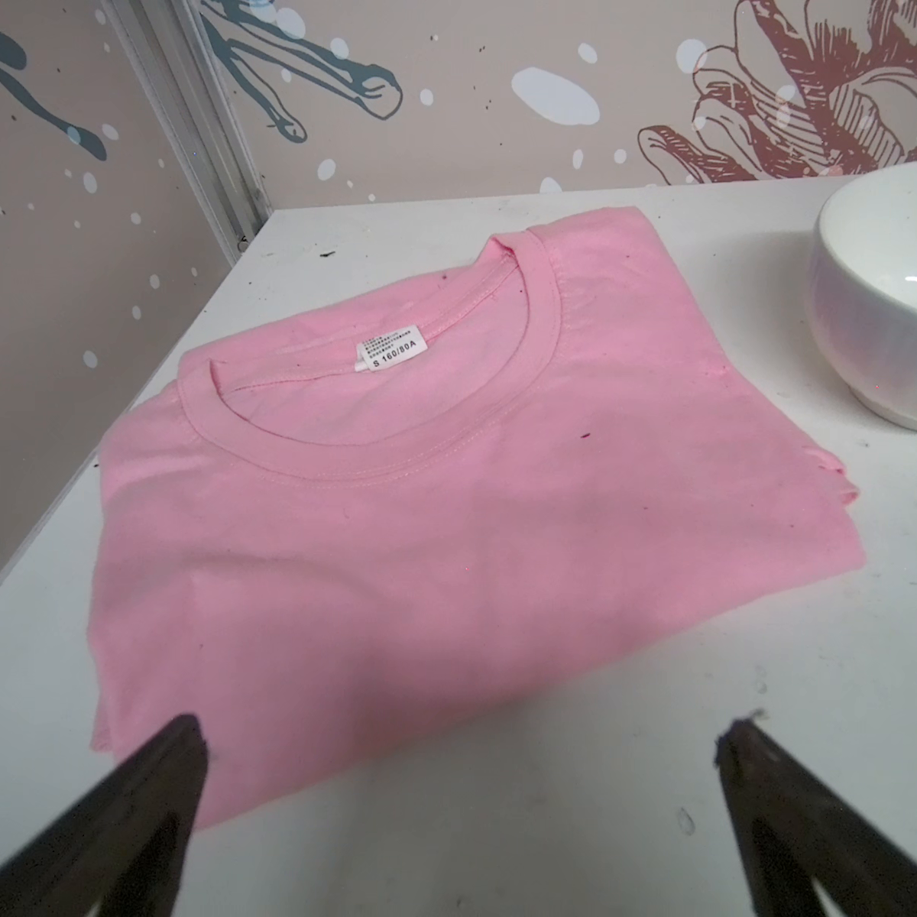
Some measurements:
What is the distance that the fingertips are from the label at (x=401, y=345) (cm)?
19.3 cm.
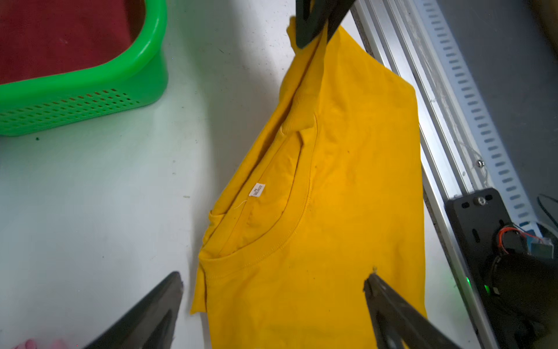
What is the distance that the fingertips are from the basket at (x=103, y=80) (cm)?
18.1 cm.
